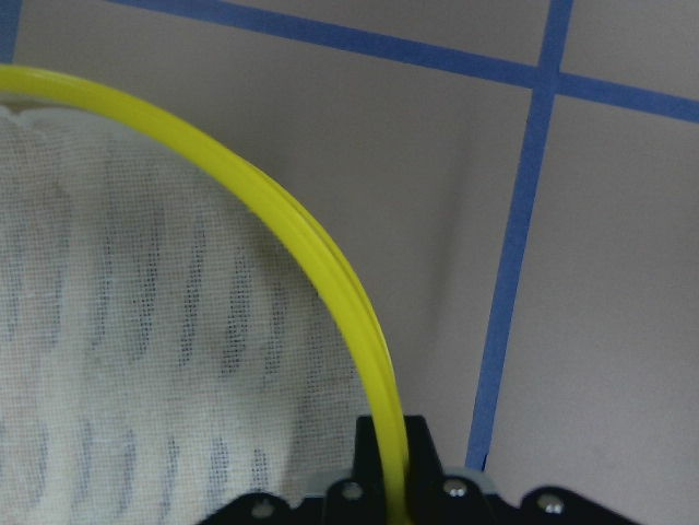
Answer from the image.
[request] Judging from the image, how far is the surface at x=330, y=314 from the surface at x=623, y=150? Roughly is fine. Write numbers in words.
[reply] fifteen centimetres
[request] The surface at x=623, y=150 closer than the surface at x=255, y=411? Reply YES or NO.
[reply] NO
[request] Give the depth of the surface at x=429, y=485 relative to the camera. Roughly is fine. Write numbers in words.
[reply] twelve centimetres
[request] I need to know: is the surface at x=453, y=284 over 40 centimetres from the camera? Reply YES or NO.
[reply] NO
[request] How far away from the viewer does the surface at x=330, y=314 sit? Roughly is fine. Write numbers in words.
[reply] eighteen centimetres
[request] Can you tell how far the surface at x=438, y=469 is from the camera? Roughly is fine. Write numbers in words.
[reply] twelve centimetres
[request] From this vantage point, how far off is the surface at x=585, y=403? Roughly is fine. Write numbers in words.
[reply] twenty-three centimetres
